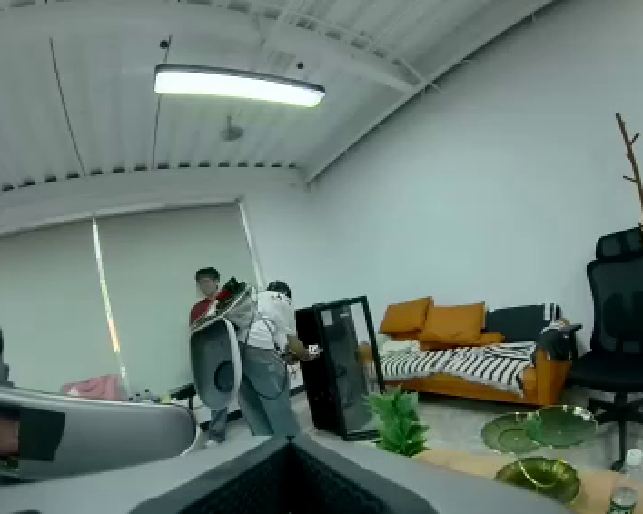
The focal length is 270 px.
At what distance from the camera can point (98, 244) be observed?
2499 millimetres

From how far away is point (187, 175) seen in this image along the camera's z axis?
9.984 ft

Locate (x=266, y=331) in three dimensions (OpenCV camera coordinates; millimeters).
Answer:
(-300, 402, 1430)

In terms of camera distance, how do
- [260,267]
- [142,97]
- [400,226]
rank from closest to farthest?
[142,97] < [400,226] < [260,267]

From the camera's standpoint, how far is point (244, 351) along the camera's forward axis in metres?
1.368

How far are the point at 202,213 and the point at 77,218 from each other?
4.803 ft

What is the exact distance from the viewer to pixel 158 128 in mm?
2209

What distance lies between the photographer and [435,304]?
2.606 meters

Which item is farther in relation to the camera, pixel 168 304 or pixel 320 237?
pixel 320 237

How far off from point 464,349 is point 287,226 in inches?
99.39

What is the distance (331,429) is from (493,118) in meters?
2.826

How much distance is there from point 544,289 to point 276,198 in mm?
3084

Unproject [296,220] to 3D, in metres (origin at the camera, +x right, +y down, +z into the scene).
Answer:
(-0.325, -0.493, 3.718)

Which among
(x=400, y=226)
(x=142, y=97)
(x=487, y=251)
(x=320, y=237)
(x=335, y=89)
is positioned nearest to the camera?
(x=142, y=97)

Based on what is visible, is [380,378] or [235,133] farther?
[235,133]

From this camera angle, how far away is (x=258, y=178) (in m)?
3.555

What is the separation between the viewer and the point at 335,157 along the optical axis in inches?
132.31

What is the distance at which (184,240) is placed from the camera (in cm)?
302.9

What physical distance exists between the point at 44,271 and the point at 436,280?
4.053 meters

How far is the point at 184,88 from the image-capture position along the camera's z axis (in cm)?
146.4

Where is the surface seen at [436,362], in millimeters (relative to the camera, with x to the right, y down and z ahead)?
(937, 811, 2023)

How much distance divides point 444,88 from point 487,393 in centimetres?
251.1

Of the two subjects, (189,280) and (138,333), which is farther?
(189,280)
